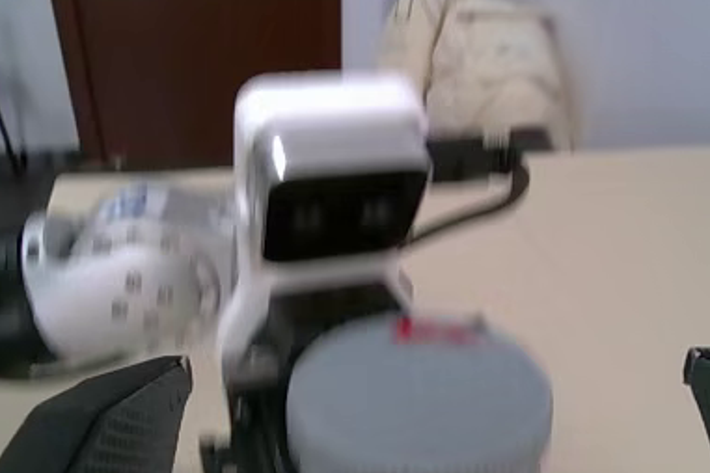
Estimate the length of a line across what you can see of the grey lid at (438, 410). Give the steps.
Actual span ≈ 5.0 cm
Opposite edges: (287, 402), (549, 417)
Span in the image = √((549 − 287)² + (417 − 402)²) = 262 px
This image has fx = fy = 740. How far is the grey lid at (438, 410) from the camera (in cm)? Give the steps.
Distance from the camera = focal length × actual span ÷ span in the image = 740 × 5.0 ÷ 262 = 14.1 cm
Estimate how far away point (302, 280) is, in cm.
20.8
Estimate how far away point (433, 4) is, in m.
1.340
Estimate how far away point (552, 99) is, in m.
1.281
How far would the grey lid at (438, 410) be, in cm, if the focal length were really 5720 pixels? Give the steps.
Distance from the camera = focal length × actual span ÷ span in the image = 5720 × 5.0 ÷ 262 = 109.2 cm
